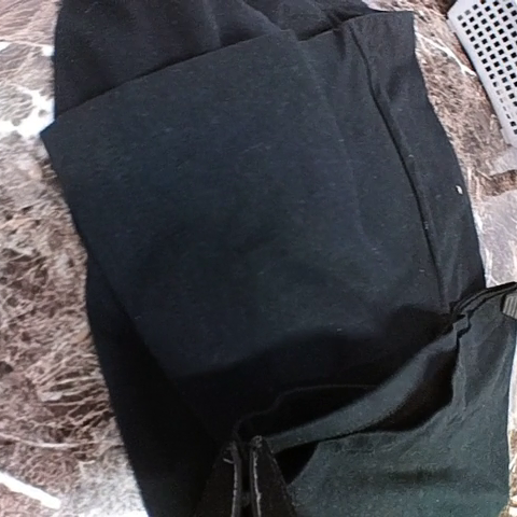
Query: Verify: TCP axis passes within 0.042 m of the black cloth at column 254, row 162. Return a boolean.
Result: false
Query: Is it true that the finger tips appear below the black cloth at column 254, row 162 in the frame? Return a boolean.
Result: True.
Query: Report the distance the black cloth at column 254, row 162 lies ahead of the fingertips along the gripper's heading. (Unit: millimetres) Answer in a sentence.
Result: For the fingertips to be even with the black cloth at column 254, row 162, the arm must advance 73 mm.
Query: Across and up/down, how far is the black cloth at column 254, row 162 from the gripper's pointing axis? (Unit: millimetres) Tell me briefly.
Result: The gripper should go 4 mm right and 66 mm up.
